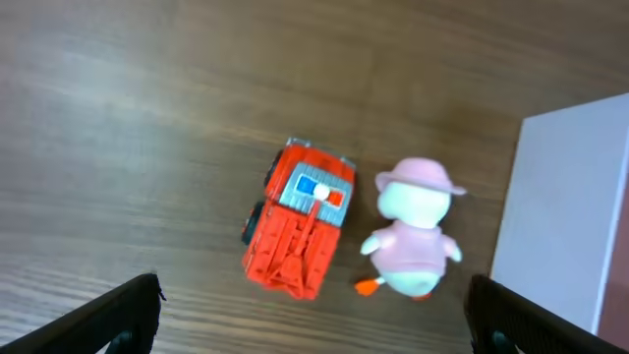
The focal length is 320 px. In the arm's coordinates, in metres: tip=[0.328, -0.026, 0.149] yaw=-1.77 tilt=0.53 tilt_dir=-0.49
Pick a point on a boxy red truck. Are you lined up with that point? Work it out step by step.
Boxy red truck: pixel (300, 233)
Where the gripper would land: (285, 242)
Error right in the image: about 0.009 m
Error up in the image: about 0.006 m
Image right, in the arm's axes = (cos(yaw), sin(yaw)) = (cos(-1.77), sin(-1.77)) = (-0.198, -0.980)
Image up, in the arm's axes = (-sin(yaw), cos(yaw)) = (0.980, -0.198)
Move = error right * image right + error up * image up = 0.009 * (-0.198, -0.980) + 0.006 * (0.980, -0.198) = (0.004, -0.010) m
Target = tip + move = (0.328, -0.026) + (0.004, -0.010) = (0.332, -0.036) m
Length of the move = sqrt(0.004^2 + (-0.010)^2) = 0.011 m
Lined up (within 0.02 m)? 0.011 < 0.02, so yes
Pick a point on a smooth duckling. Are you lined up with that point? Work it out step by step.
Smooth duckling: pixel (410, 236)
Where the gripper would land: (285, 242)
Error right in the image: about 0.092 m
Error up in the image: about -0.001 m
Image right, in the arm's axes = (cos(yaw), sin(yaw)) = (cos(-1.77), sin(-1.77)) = (-0.198, -0.980)
Image up, in the arm's axes = (-sin(yaw), cos(yaw)) = (0.980, -0.198)
Move = error right * image right + error up * image up = 0.092 * (-0.198, -0.980) + (-0.001) * (0.980, -0.198) = (-0.019, -0.090) m
Target = tip + move = (0.328, -0.026) + (-0.019, -0.090) = (0.309, -0.116) m
Length of the move = sqrt((-0.019)^2 + (-0.090)^2) = 0.092 m
Lined up (within 0.02 m)? 0.092 >= 0.02, so no
